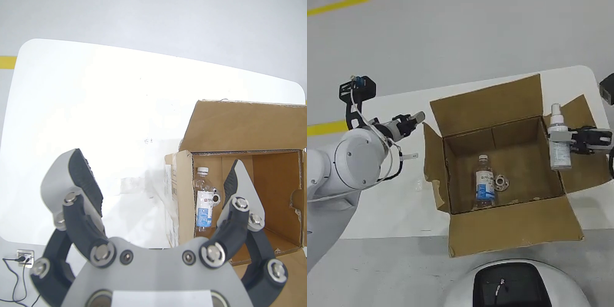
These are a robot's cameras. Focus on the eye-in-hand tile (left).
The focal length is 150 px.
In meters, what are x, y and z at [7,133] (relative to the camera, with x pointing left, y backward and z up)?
(0.405, -0.395, 0.054)

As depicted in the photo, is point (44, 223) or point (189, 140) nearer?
point (189, 140)

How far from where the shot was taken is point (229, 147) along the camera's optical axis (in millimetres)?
287

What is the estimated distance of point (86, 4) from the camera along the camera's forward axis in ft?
3.363

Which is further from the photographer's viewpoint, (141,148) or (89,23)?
(89,23)

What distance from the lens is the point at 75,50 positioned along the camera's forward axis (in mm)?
426

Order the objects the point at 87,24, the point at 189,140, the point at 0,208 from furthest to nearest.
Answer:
the point at 87,24, the point at 0,208, the point at 189,140

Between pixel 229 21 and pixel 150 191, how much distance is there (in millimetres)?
1578

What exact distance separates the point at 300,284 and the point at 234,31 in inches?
64.21

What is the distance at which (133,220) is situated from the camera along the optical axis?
426 millimetres

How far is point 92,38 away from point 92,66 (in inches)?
33.62

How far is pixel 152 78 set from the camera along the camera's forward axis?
45.0 centimetres

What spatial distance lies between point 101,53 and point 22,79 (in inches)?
9.31

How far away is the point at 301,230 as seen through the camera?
30.5cm

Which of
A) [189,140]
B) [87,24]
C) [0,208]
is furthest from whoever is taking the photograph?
[87,24]

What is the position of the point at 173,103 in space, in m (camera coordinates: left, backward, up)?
(-0.061, -0.455, 0.154)

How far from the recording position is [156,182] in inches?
17.32

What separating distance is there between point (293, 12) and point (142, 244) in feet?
8.038

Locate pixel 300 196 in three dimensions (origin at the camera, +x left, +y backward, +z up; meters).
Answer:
(-0.350, -0.316, -0.102)

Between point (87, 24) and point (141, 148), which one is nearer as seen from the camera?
point (141, 148)

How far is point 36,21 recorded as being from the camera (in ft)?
3.216

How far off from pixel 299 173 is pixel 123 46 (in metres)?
1.234

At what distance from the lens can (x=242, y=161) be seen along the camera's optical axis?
465 mm
